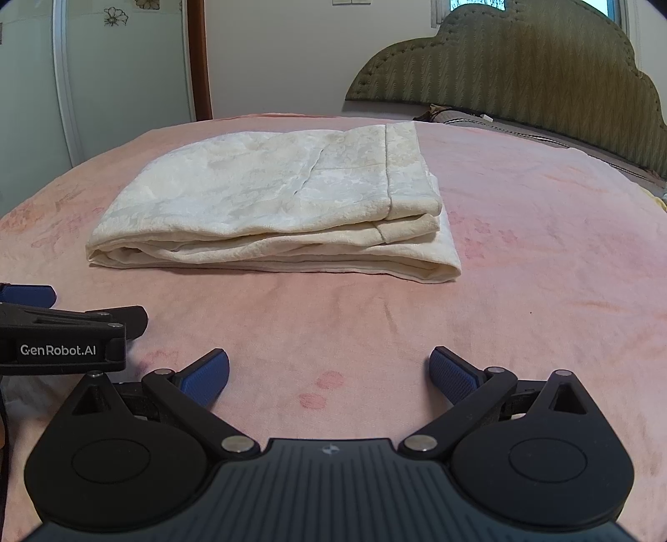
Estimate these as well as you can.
The z-distance from the camera to pixel 249,63 is 1.195 m.
The z-distance from the camera to pixel 111,352 is 0.086 m.
The z-distance from the camera to pixel 144,347 is 0.148 m.
The z-distance from the camera to pixel 560,233 is 0.239 m.
